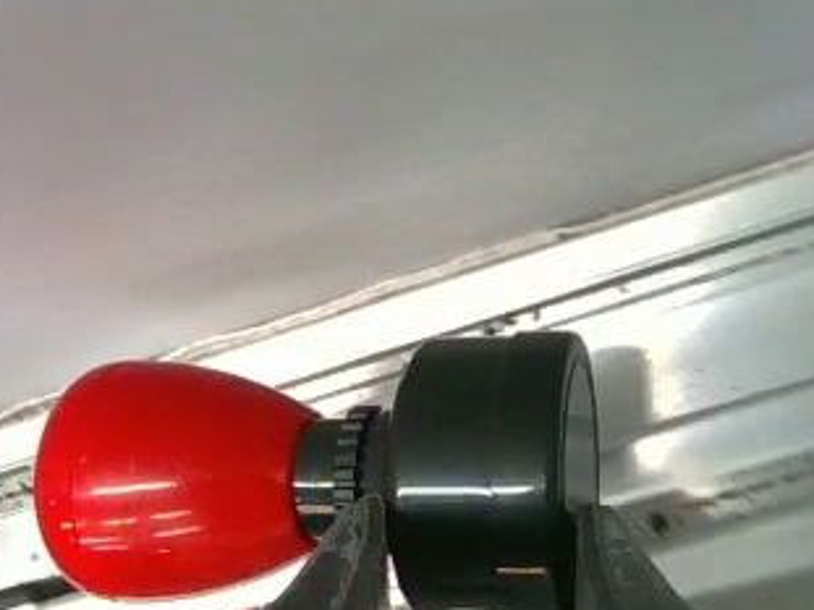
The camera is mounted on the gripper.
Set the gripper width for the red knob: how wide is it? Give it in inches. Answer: 1.4 in.
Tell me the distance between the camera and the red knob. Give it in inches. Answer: 6.1 in.
